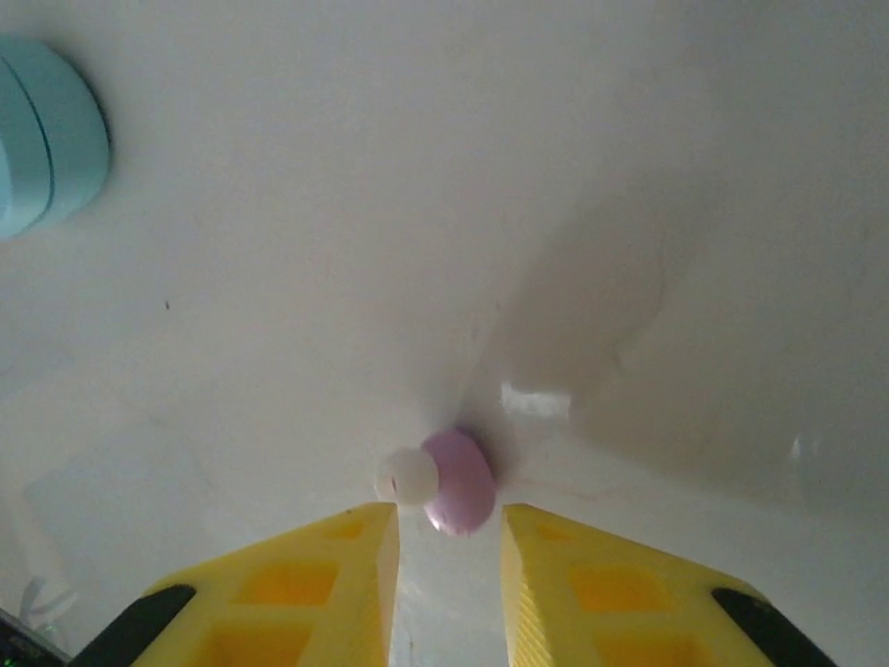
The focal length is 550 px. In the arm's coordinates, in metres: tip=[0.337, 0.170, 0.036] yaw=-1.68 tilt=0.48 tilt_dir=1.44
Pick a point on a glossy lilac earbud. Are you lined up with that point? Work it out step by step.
Glossy lilac earbud: pixel (456, 480)
Going straight down, the gripper lands at: (482, 480)
Error right in the picture ≈ -0.004 m
Error up in the picture ≈ 0.001 m
Picture right, in the arm's axes = (cos(yaw), sin(yaw)) = (cos(-1.68), sin(-1.68)) = (-0.109, -0.994)
Picture up, in the arm's axes = (-sin(yaw), cos(yaw)) = (0.994, -0.109)
Move = error right × picture right + error up × picture up = -0.004 × (-0.109, -0.994) + 0.001 × (0.994, -0.109) = (0.001, 0.004) m
Target = tip + move = (0.337, 0.170) + (0.001, 0.004) = (0.338, 0.174) m
Distance to move = √(0.001² + 0.004²) = 0.004 m
Lined up (within 0.02 m)? 0.004 < 0.02, so yes
